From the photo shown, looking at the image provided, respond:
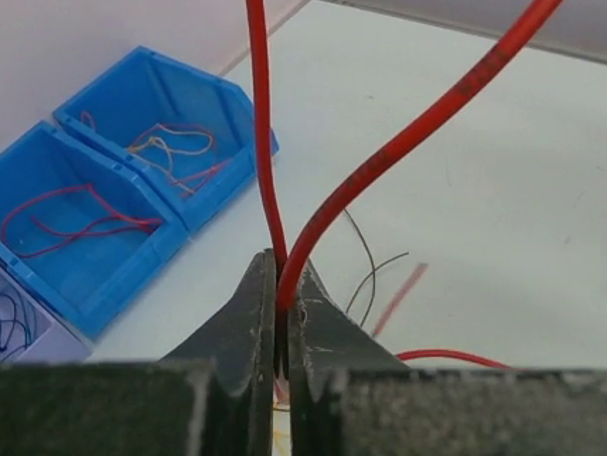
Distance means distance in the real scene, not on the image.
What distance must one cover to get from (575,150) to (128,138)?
22.57 inches

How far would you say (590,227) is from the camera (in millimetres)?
551

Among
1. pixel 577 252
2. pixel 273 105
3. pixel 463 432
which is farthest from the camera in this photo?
pixel 273 105

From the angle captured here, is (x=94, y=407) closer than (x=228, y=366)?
Yes

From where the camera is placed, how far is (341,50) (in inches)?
32.27

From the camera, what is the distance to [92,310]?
55.6 cm

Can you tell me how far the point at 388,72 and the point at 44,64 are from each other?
1.466 feet

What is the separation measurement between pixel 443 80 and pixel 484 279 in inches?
12.21

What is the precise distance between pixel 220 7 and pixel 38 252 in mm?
441

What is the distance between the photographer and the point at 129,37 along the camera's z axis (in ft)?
2.378

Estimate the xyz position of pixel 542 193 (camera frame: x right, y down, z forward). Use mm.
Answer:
(252, -37, 588)

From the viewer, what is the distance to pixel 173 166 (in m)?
0.732

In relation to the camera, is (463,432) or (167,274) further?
(167,274)

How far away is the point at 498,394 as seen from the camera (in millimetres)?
34

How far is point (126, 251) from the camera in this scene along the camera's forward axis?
66.1 centimetres

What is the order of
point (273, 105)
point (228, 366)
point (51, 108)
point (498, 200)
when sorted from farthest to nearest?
point (273, 105) → point (51, 108) → point (498, 200) → point (228, 366)

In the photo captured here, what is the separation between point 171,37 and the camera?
0.777 m

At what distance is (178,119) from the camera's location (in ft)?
2.561

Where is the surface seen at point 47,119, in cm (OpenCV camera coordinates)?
(-32.5, -13.7, 68.3)

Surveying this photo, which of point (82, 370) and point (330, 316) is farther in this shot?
point (330, 316)

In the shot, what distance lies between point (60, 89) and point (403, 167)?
43.9 cm

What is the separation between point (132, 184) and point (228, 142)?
181 millimetres

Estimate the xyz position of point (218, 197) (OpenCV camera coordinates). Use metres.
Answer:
(-0.098, -0.036, 0.637)
